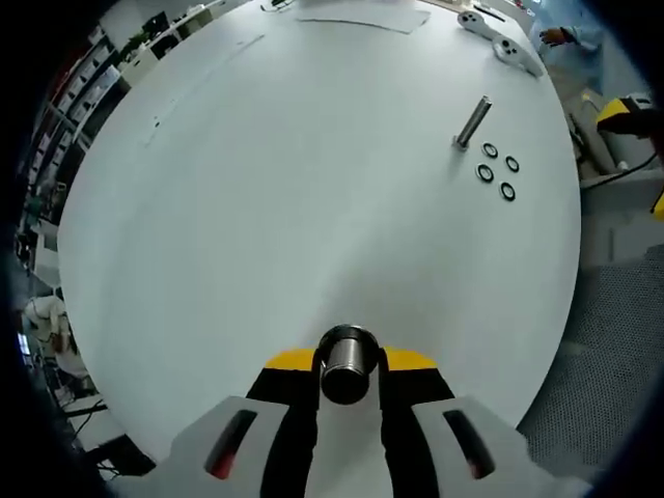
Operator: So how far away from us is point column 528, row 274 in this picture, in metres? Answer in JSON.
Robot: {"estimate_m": 0.141}
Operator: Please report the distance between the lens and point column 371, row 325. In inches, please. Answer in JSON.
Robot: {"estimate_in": 5.6}
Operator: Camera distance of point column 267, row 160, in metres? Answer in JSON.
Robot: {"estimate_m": 0.169}
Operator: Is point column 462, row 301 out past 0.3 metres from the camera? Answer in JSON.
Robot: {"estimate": false}
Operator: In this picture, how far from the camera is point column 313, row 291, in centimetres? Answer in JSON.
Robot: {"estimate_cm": 14.7}
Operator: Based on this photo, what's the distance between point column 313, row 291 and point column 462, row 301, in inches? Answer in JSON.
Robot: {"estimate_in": 4.2}
